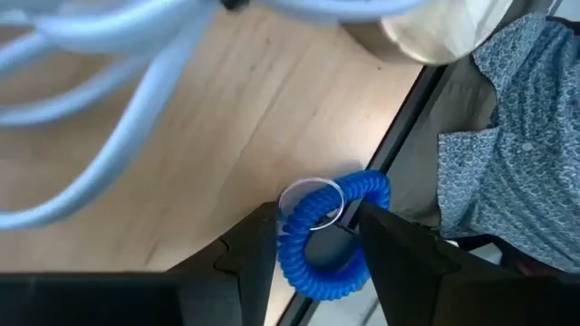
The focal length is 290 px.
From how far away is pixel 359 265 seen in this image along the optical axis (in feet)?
0.41

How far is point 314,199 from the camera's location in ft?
0.38

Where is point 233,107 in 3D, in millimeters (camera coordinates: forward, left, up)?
(93, 19, 18)

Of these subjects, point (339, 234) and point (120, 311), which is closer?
point (120, 311)

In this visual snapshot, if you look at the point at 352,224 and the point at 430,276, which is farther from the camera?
the point at 352,224

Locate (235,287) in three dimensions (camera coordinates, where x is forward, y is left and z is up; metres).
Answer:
(0.058, 0.011, -0.024)

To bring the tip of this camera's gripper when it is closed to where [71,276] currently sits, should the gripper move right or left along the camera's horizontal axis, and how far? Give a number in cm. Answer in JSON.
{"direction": "left", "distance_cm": 3.7}

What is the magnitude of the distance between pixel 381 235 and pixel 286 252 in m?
0.04

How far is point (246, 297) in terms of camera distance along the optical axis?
0.07 meters

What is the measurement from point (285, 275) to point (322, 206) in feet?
0.10

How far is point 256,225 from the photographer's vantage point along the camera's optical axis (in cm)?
8.3

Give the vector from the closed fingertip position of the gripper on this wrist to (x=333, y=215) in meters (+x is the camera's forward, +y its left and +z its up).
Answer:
(0.013, -0.007, -0.002)

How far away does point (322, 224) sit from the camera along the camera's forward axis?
123mm

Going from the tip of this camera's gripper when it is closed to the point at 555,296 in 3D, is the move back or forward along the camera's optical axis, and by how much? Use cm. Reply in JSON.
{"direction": "back", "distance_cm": 7.4}

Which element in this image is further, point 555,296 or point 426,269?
point 426,269

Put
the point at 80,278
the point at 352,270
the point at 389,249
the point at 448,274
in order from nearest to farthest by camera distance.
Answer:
1. the point at 80,278
2. the point at 448,274
3. the point at 389,249
4. the point at 352,270

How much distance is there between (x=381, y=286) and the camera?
8.6cm

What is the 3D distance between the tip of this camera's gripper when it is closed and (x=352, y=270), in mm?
34

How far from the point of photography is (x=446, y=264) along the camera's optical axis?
6.1 centimetres

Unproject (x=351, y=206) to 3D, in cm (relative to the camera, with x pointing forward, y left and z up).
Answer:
(12.6, -2.5, -1.7)

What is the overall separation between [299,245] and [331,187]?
0.03m

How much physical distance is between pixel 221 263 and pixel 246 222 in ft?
0.08

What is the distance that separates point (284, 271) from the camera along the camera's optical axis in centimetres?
11.5

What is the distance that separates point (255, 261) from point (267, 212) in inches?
0.90

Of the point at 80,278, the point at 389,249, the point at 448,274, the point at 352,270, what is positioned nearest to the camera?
the point at 80,278

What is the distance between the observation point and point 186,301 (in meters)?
0.04

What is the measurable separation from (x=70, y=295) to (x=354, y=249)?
0.364 ft
